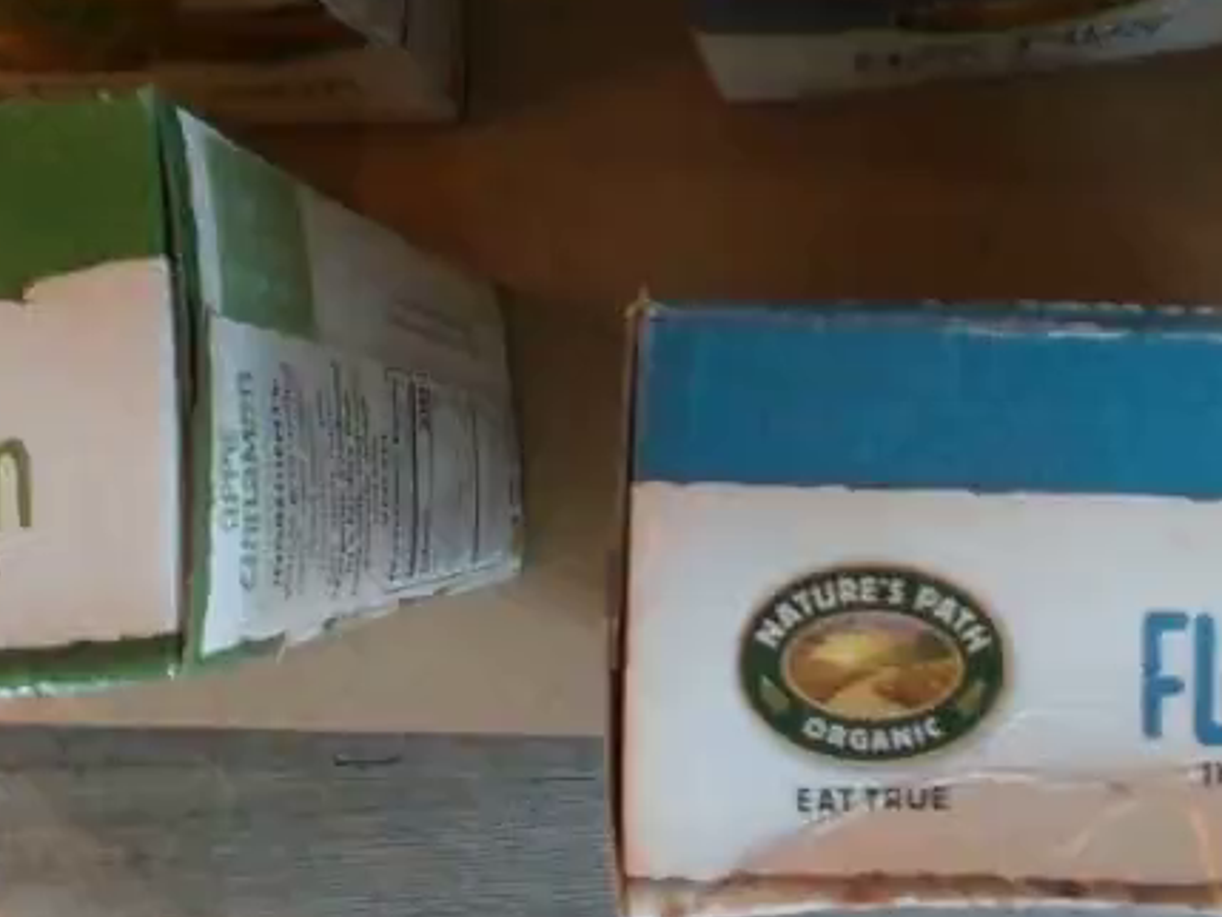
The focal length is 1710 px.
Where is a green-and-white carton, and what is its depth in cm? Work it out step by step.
Pixel: (146, 414)
Edge pixels: (122, 99), (163, 673)
Size in the image = sqrt((163 - 122)^2 + (673 - 99)^2) = 575 px
True size ≈ 6.3 cm
Depth = focal length * true size / size in the image = 1710 * 6.3 / 575 = 18.7 cm
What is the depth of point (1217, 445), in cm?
18.5
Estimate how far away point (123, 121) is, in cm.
19.1
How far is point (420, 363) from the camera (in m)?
0.296
